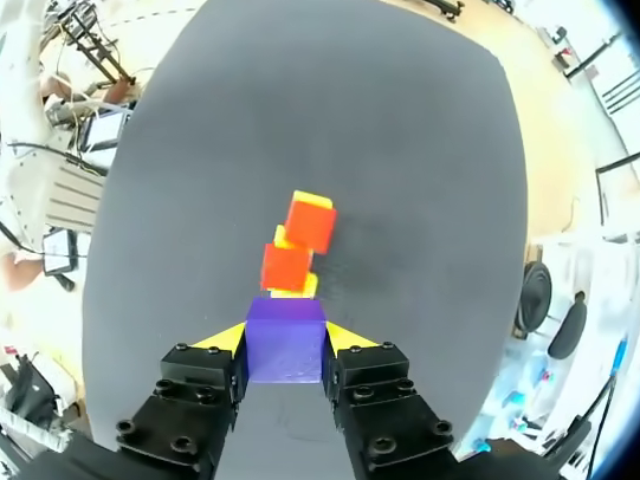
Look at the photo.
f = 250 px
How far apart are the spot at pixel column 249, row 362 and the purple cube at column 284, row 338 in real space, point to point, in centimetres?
2.0 centimetres
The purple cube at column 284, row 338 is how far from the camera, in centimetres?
9.2 centimetres
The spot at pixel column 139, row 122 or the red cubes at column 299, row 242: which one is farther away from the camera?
the spot at pixel column 139, row 122
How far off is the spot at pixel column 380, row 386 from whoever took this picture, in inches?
2.7 inches
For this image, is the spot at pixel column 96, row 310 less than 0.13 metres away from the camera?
no
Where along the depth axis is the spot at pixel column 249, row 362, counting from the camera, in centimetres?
9.2 centimetres
